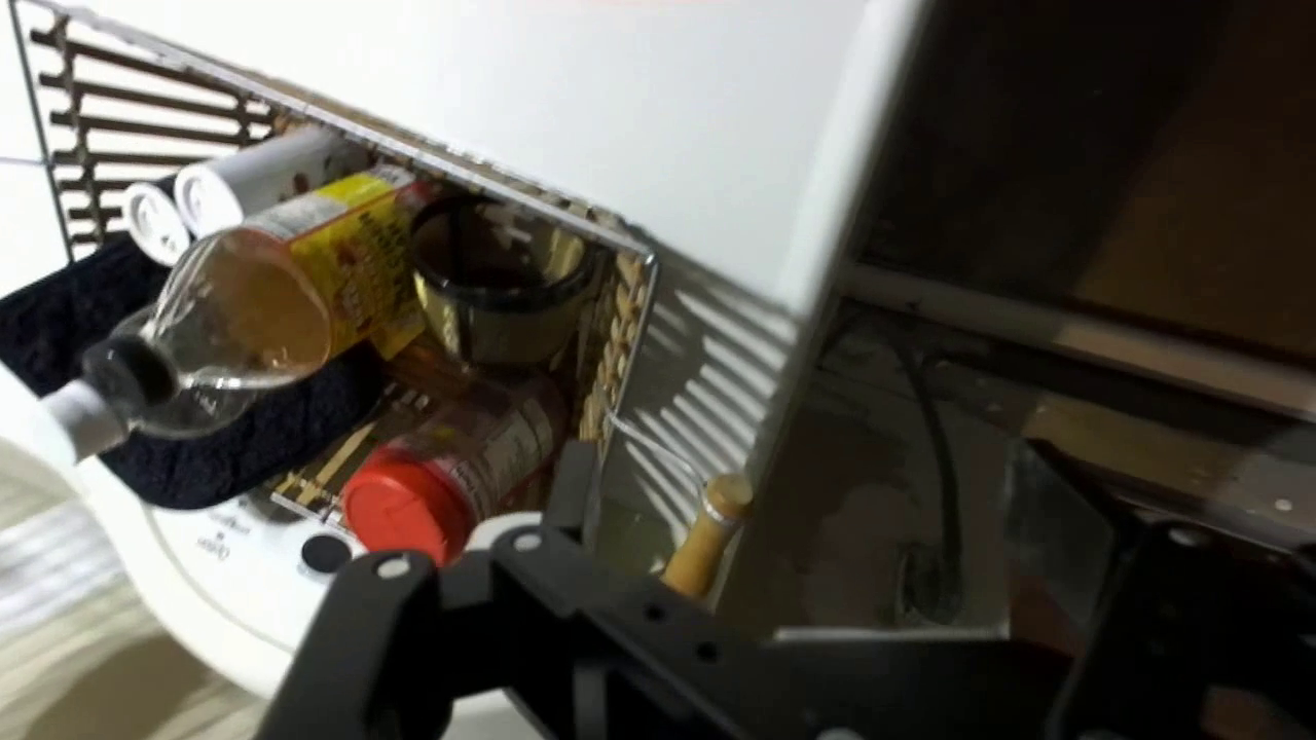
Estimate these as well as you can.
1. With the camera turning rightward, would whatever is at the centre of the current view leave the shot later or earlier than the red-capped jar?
later
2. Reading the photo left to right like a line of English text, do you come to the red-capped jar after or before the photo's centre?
before
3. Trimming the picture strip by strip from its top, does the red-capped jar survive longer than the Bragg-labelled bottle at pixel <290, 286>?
yes
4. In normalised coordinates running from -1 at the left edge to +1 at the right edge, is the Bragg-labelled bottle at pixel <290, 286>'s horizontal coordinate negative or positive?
negative
